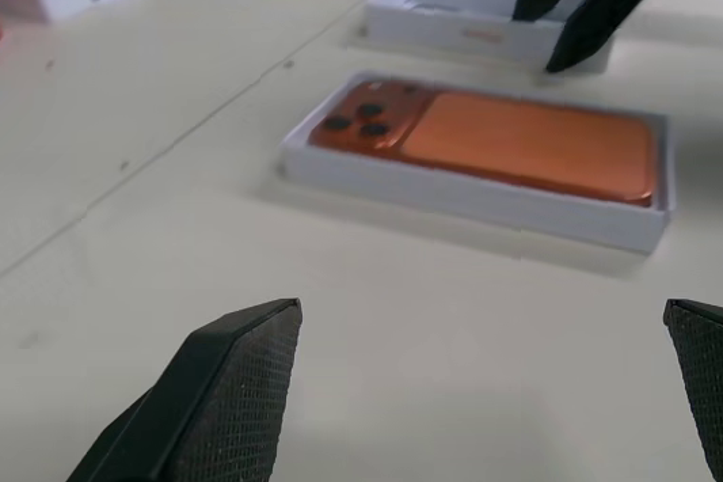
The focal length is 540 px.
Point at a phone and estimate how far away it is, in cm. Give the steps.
Pixel: (571, 151)
Edge pixels: (330, 111), (657, 164)
Size in pixels = √((657 − 330)² + (164 − 111)²) = 331 px
True size ≈ 15.5 cm
Distance = focal length × true size / size in pixels = 540 × 15.5 / 331 = 25.3 cm
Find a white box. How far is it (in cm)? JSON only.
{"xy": [579, 219], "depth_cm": 22.3}
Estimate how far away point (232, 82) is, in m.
0.334
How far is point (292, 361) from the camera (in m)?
0.099
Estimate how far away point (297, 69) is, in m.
0.349
